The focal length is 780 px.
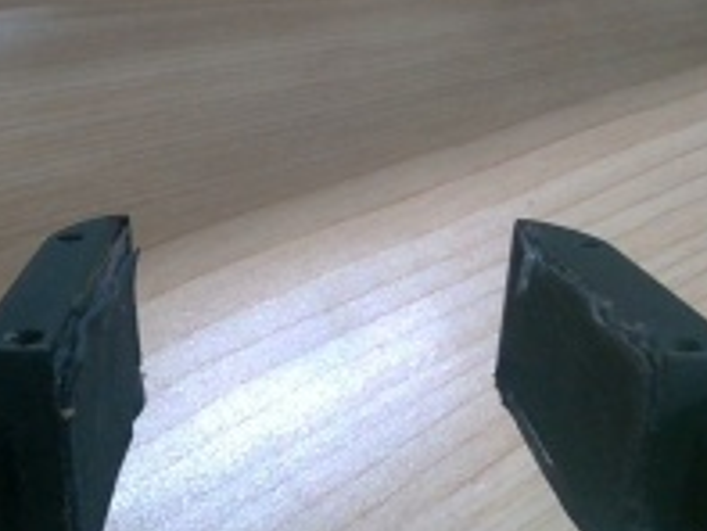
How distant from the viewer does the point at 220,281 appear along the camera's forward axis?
165 mm

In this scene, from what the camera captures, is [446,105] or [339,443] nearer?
[339,443]

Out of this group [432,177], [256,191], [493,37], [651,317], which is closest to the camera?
[651,317]

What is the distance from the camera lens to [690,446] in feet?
0.270

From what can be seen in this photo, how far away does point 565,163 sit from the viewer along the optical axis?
0.747ft

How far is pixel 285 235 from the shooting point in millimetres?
179

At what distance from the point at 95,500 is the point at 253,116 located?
13.3 cm

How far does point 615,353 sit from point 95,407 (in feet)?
0.187

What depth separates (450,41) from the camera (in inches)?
9.79

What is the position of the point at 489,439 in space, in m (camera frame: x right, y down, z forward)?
(0.027, 0.036, 0.161)

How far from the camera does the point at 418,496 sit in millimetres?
148

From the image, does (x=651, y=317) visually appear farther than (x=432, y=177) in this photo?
No

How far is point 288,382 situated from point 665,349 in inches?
3.45

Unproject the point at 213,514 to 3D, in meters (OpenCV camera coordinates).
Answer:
(-0.025, 0.044, 0.134)

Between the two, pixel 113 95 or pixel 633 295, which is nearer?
pixel 633 295

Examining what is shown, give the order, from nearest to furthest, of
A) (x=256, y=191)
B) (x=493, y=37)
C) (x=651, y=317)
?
(x=651, y=317) < (x=256, y=191) < (x=493, y=37)

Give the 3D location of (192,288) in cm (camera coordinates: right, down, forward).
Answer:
(-3.4, 0.5, 16.1)

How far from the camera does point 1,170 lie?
16.5cm

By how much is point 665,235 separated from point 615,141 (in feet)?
0.118

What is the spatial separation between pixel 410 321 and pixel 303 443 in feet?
0.134

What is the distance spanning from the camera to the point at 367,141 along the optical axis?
20.7 centimetres

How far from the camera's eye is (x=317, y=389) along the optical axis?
6.14 inches
